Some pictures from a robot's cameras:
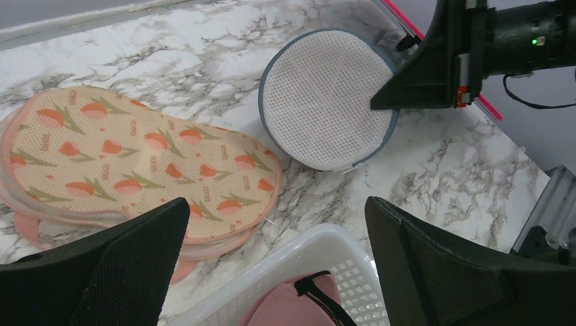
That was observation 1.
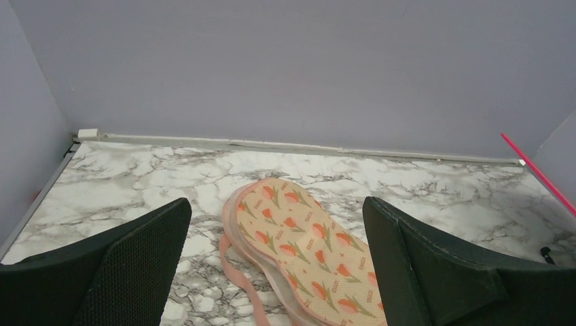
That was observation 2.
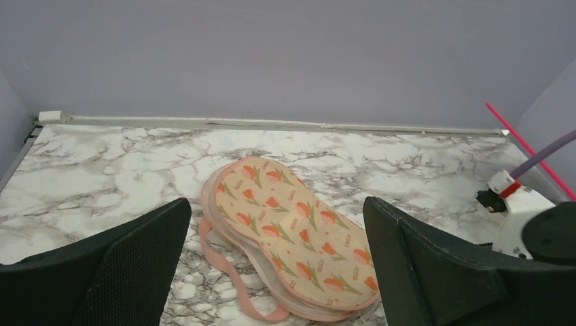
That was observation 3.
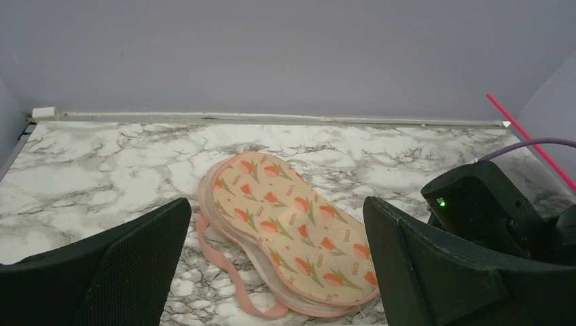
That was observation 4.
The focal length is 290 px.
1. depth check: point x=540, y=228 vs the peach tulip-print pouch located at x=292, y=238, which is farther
the peach tulip-print pouch located at x=292, y=238
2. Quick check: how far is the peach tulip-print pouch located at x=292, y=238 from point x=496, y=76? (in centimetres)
65.0 centimeters
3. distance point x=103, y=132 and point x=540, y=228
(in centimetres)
67.0 centimeters
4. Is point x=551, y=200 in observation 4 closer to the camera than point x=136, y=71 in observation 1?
no
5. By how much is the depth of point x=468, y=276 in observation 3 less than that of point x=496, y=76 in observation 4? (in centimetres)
64.1 centimeters
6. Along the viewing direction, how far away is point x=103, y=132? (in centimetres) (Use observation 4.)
56.3 centimeters
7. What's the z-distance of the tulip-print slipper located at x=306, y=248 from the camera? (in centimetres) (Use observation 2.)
47.2 centimeters
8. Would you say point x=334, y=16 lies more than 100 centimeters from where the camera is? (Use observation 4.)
no
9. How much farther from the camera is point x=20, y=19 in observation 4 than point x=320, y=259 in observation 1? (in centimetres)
15.5 centimeters
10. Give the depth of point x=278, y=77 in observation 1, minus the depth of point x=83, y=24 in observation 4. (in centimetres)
-13.4 centimeters
